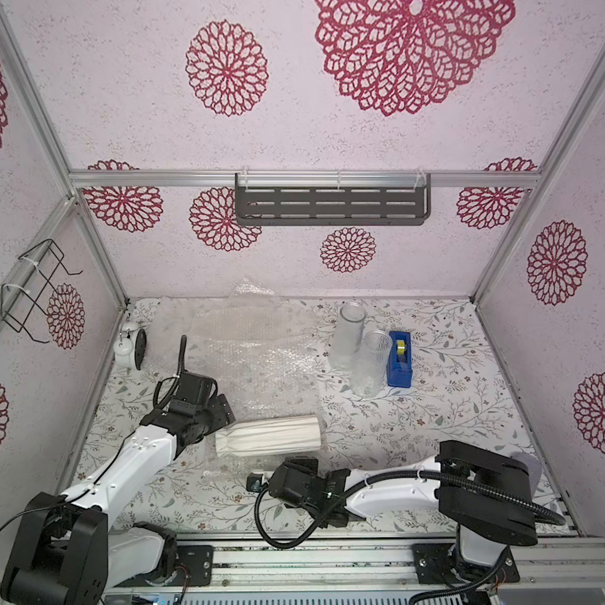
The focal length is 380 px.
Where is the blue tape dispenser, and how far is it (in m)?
(399, 371), 0.981 m
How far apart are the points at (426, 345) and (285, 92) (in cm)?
76.7
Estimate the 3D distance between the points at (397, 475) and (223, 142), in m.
0.808
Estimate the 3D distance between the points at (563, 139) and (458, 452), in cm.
82.7
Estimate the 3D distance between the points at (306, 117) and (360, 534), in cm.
93.2
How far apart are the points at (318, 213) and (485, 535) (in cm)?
75.6
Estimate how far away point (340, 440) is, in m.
0.927
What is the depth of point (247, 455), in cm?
88.3
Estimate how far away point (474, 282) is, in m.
1.244
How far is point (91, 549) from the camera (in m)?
0.410
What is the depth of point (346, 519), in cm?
61.3
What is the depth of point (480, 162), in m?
0.934
